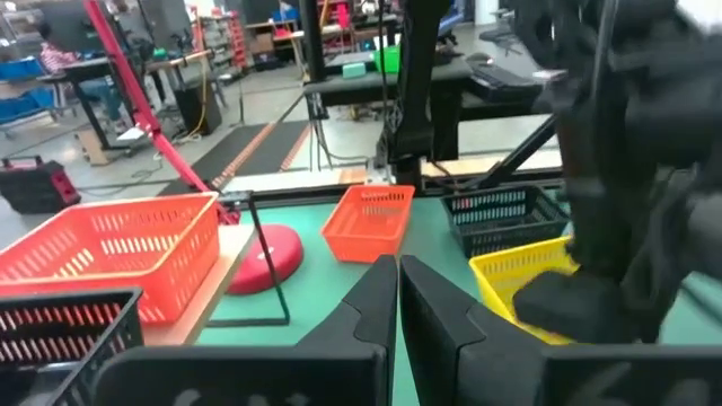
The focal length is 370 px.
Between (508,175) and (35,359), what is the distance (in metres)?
0.614

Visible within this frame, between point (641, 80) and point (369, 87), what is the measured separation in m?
0.799

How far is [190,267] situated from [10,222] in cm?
340.6

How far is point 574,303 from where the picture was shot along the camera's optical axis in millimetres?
221

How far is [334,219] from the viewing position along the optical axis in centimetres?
55.1

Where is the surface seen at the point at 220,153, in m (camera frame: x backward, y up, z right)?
(-3.168, 0.458, -1.249)

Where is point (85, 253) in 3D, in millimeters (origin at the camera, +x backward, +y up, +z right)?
(-341, -44, -264)

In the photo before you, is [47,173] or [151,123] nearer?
[151,123]

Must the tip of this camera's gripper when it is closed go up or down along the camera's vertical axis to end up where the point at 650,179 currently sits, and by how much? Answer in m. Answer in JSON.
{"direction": "up", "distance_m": 0.034}

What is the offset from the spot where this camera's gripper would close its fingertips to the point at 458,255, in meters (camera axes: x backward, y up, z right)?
(-0.412, -0.051, 0.125)

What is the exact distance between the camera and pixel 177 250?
0.262 metres

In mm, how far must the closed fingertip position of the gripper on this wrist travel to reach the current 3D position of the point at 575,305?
166

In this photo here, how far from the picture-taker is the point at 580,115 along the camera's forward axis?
224mm

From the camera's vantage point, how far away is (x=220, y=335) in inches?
17.80

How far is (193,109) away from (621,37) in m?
4.071

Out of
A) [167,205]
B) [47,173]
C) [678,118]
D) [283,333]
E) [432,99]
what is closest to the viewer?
[678,118]

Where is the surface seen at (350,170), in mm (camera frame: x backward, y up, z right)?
(-784, 76, -30)

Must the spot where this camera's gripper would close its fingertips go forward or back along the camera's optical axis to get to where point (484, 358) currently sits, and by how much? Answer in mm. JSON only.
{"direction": "back", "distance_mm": 59}

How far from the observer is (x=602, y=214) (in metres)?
0.241

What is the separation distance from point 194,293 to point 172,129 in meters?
4.006

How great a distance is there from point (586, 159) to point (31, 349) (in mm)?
394

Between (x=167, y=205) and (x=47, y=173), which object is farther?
(x=47, y=173)

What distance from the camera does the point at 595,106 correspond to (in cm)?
21.2

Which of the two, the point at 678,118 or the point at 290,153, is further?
the point at 290,153

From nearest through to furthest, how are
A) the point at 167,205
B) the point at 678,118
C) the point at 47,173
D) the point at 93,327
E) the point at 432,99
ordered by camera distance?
the point at 678,118
the point at 93,327
the point at 167,205
the point at 432,99
the point at 47,173

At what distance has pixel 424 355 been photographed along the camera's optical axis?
0.076 m

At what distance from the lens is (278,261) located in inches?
20.72
